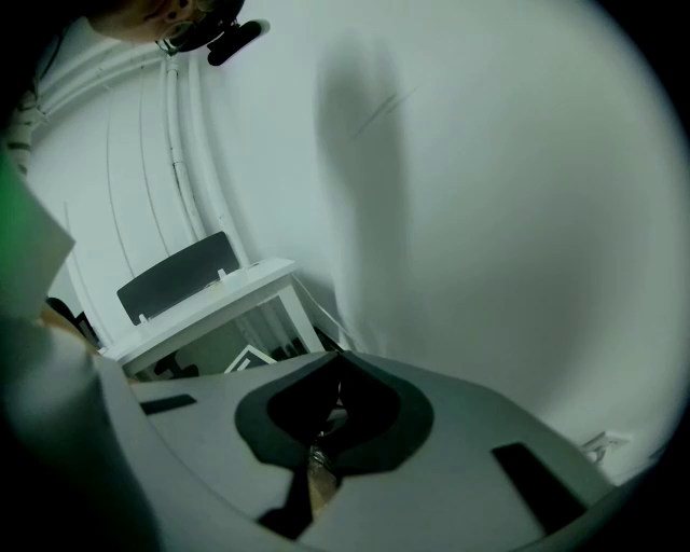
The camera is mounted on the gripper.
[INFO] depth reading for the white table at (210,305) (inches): 14.0
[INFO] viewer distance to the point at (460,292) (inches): 9.6
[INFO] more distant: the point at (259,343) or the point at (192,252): point at (259,343)
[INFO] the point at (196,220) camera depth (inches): 29.3
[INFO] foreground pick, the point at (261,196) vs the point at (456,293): point at (456,293)
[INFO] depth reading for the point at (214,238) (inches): 30.0
